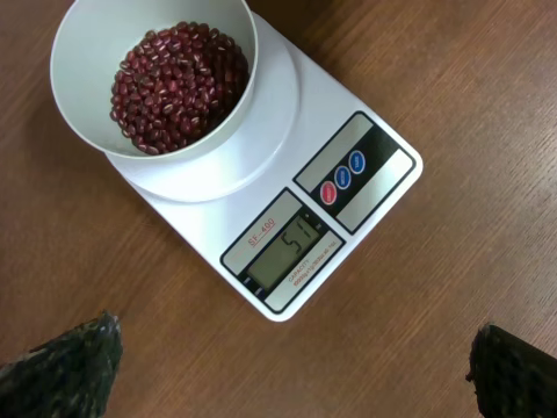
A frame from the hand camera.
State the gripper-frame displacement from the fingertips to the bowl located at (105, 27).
left 11.7 cm, up 7.2 cm and forward 17.5 cm
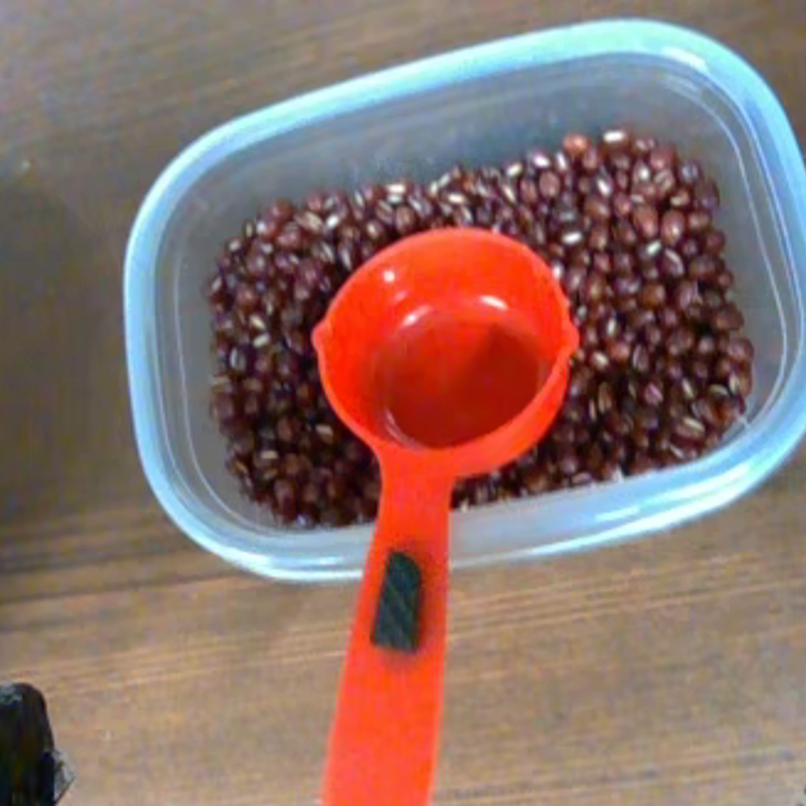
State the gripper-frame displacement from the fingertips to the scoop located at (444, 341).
left 0.1 cm, up 1.0 cm and forward 12.3 cm
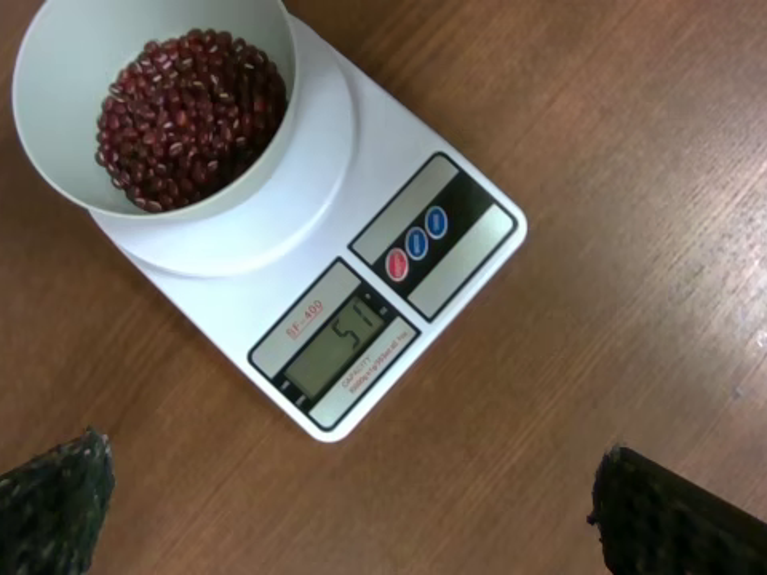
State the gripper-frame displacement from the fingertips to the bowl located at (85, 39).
left 11.8 cm, up 7.1 cm and forward 17.4 cm
